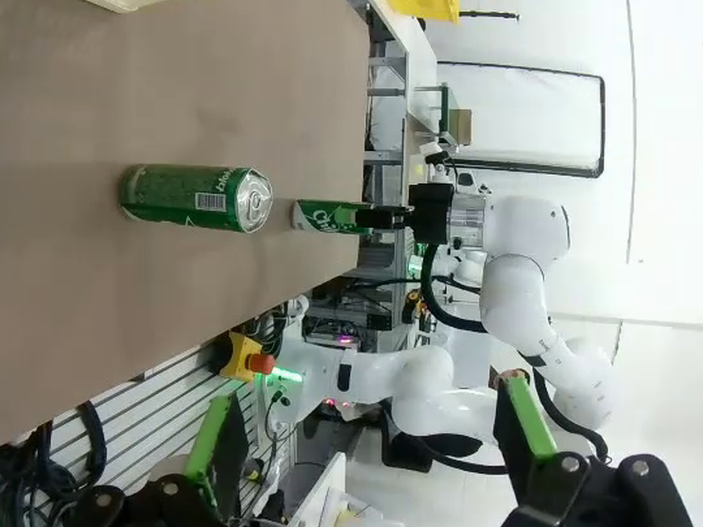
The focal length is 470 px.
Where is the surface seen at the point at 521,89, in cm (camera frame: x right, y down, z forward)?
(155.8, -160.0, 394.0)

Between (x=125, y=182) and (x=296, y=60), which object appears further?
(x=296, y=60)

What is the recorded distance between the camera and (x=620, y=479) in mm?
94

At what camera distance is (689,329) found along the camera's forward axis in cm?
358.3

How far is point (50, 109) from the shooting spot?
297mm

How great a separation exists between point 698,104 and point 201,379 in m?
4.612

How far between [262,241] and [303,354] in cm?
41.4

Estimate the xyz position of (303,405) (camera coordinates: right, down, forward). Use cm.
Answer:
(-10.5, 31.4, 101.0)

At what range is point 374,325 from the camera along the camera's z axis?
2843 millimetres

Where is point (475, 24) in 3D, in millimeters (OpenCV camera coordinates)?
(1185, -2277, 3991)

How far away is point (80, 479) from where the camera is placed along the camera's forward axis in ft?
1.630

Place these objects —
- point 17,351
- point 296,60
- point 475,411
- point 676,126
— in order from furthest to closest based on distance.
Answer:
point 676,126 > point 475,411 > point 296,60 > point 17,351

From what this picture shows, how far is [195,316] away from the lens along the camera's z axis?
52.5 centimetres

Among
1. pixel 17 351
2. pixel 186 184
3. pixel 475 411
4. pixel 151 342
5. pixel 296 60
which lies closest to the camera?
pixel 17 351

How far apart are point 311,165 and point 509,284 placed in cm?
39.5

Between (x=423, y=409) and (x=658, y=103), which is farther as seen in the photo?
(x=658, y=103)

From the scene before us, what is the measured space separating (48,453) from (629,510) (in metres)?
0.535

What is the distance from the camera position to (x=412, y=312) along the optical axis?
278.7 centimetres

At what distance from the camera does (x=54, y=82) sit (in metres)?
0.295

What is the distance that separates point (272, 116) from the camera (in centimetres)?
65.3

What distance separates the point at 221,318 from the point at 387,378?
459mm

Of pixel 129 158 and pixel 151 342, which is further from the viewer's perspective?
pixel 151 342

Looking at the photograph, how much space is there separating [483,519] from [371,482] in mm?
983
